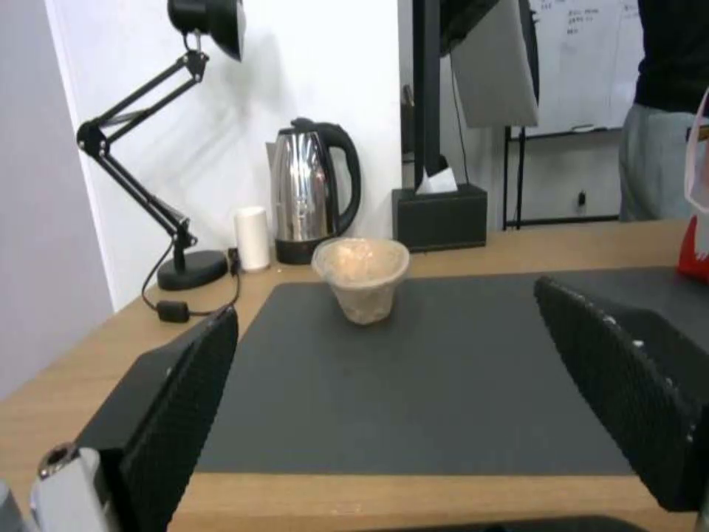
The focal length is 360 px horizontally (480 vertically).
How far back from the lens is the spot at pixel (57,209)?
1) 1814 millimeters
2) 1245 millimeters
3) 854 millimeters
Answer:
3
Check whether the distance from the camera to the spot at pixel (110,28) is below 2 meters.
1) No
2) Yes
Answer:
2
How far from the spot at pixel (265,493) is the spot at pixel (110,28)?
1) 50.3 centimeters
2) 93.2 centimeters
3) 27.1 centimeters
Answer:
2
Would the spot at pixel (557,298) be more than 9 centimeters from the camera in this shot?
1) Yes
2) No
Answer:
1
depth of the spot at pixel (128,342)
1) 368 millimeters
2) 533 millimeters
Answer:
2
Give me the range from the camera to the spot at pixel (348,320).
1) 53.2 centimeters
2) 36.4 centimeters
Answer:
1
